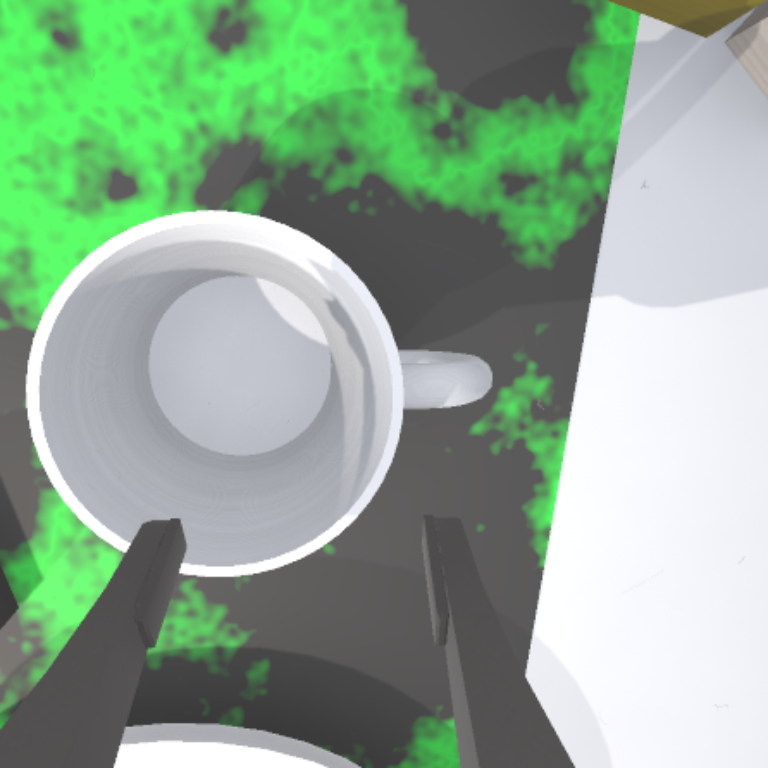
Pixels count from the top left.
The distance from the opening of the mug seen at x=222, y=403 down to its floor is 70mm.
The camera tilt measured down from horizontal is 77°.
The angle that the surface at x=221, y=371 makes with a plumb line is 90°.
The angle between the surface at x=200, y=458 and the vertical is 5°.
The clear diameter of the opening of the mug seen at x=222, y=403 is 66mm.
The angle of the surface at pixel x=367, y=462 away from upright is 4°.
